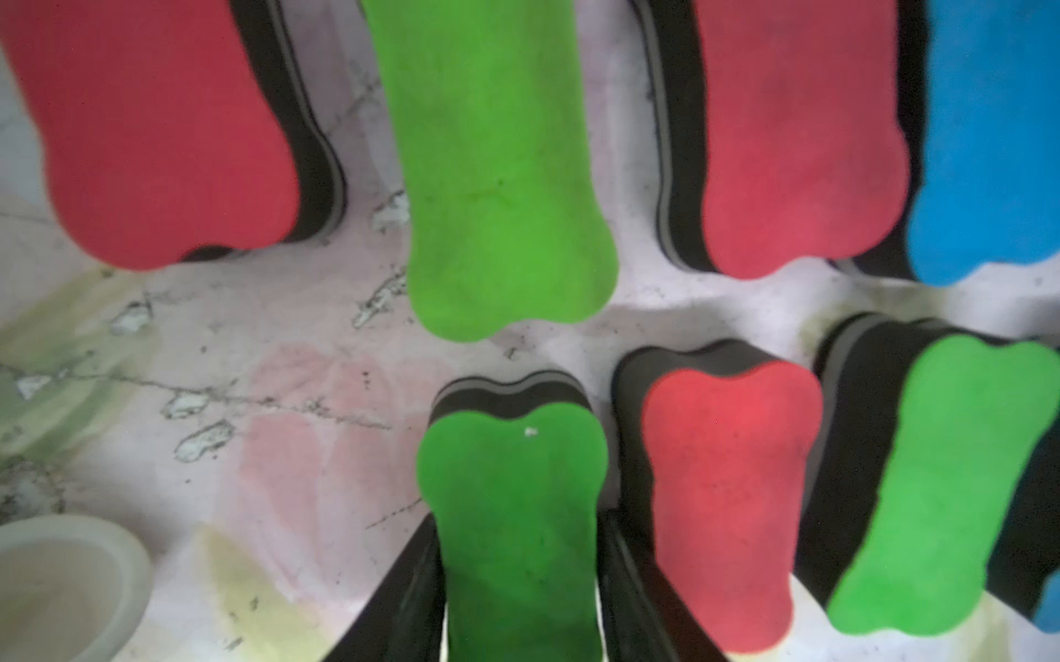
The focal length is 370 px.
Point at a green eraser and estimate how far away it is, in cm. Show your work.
Pixel: (511, 476)
Edge pixels: (434, 516), (596, 516)
Size in pixels = 596 - 434 = 162 px
Physical size ~ 3.3 cm
Distance = focal length * physical size / size in pixels = 370 * 3.3 / 162 = 7.5 cm
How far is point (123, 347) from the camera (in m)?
0.083
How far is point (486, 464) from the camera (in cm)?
7.3
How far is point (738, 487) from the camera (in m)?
0.079
